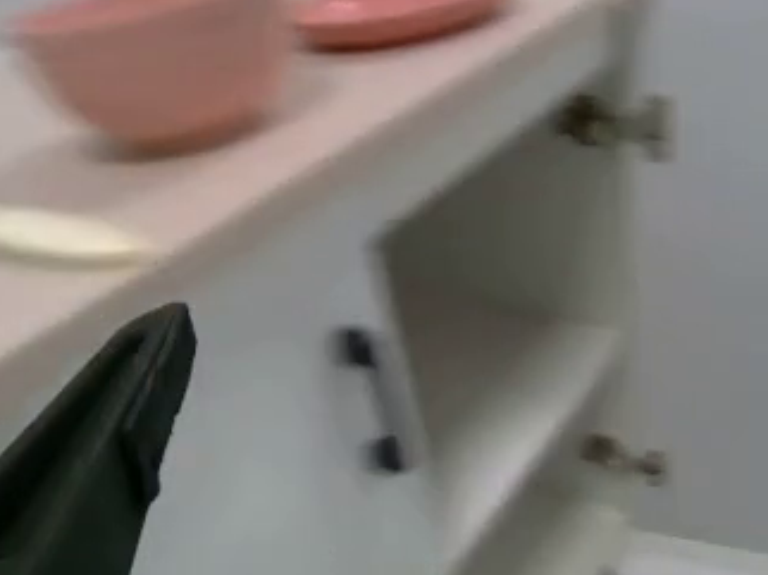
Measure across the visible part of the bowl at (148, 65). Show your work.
True size ≈ 13.2 cm
Edge pixels: (41, 86), (290, 39)
Size in the image = sqrt((290 - 41)^2 + (86 - 39)^2) = 253 px
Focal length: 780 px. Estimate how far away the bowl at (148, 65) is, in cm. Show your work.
Distance from the camera = focal length * true size / size in the image = 780 * 13.2 / 253 = 40.7 cm
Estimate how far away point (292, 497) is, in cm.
44.2
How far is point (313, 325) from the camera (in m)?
0.43
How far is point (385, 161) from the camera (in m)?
0.44
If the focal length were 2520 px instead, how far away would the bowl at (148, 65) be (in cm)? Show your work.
Distance from the camera = focal length * true size / size in the image = 2520 * 13.2 / 253 = 131.5 cm
